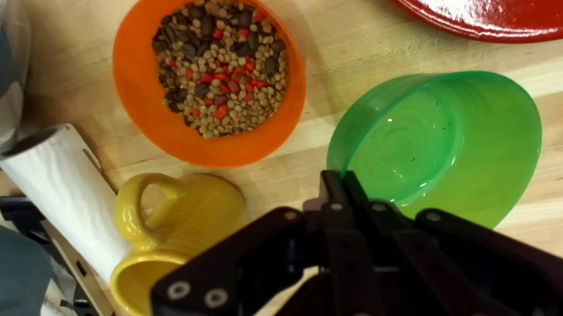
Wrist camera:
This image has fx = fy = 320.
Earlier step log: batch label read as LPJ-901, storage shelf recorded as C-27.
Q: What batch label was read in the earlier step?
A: LPJ-901
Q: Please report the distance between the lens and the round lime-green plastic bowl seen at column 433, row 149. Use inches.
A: 8.4 in
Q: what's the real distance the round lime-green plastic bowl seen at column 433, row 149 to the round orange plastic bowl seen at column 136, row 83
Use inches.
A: 8.1 in
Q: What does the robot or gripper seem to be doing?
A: It seems to be gripping or handling the green bowl.
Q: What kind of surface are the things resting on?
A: A light wooden surface
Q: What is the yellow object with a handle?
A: It is a yellow mug.
